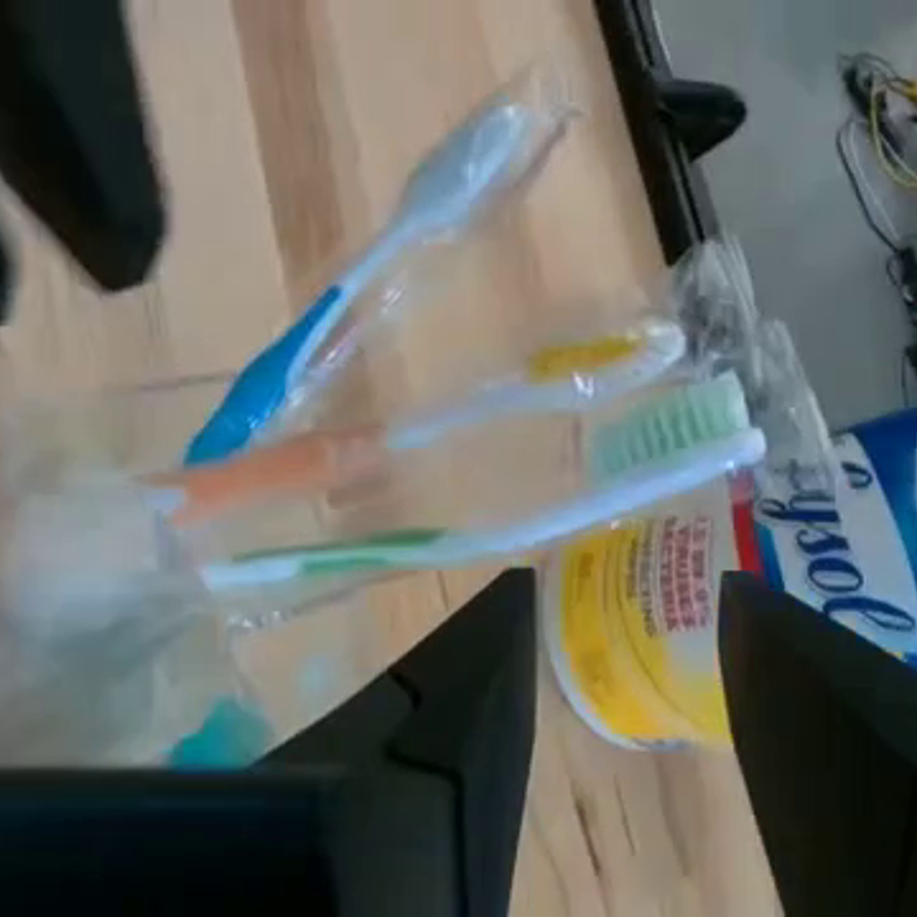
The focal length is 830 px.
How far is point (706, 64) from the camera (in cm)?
241.6
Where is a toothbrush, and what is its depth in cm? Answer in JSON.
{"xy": [495, 143], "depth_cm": 17.8}
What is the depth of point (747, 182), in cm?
238.7
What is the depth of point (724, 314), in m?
0.143
